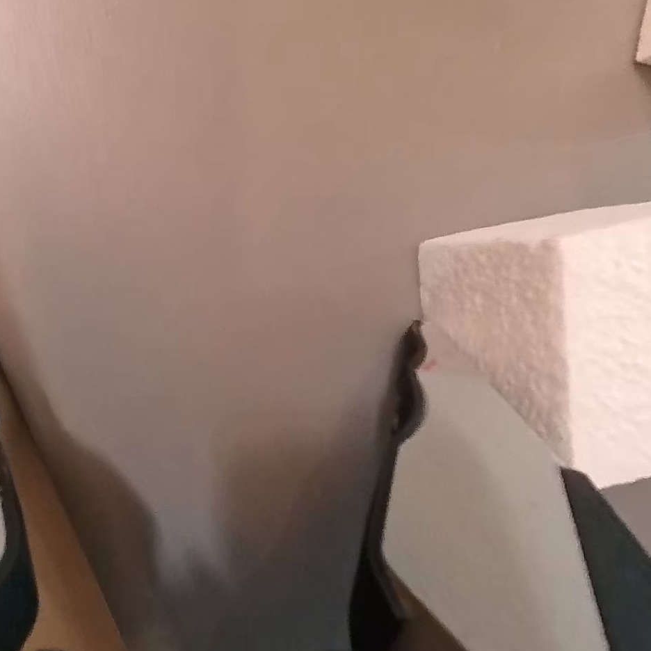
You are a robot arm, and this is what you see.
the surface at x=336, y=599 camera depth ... 16.0 cm
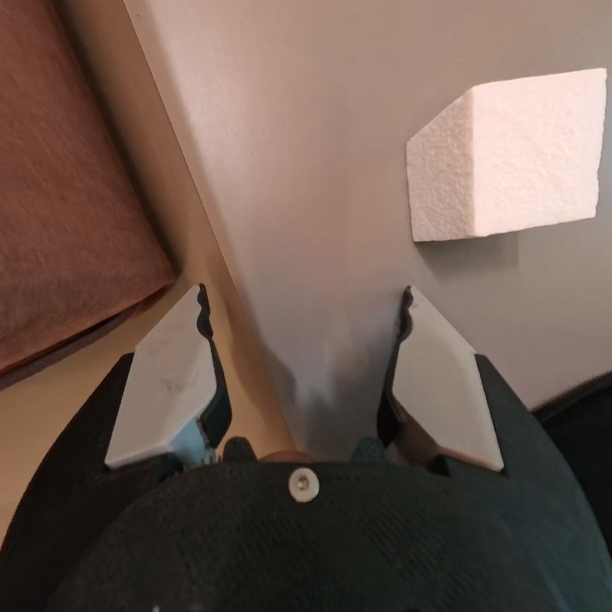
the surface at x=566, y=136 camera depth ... 9.0 cm
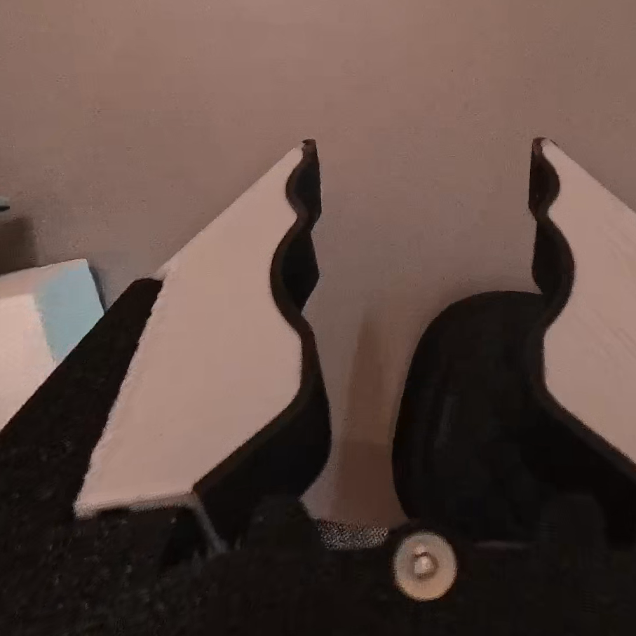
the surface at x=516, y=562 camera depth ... 5.5 cm
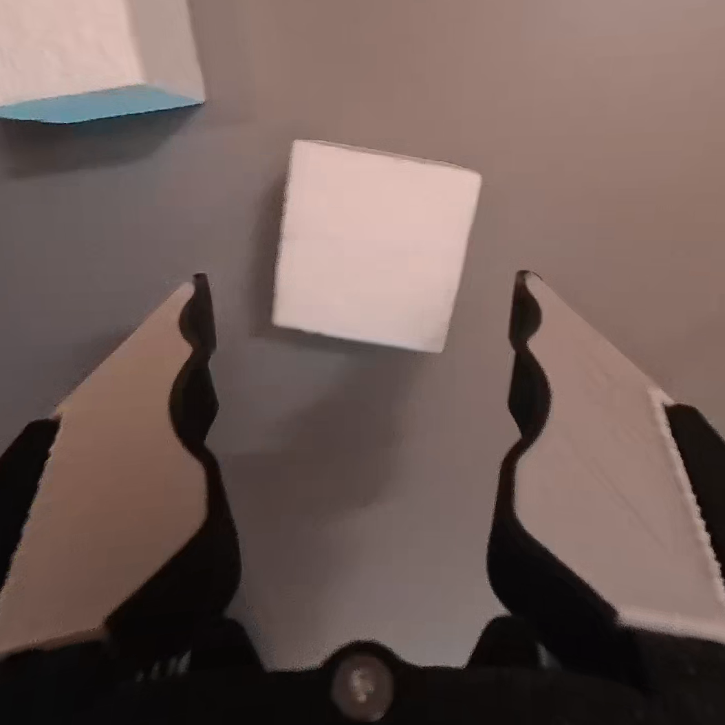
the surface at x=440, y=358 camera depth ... 20.5 cm
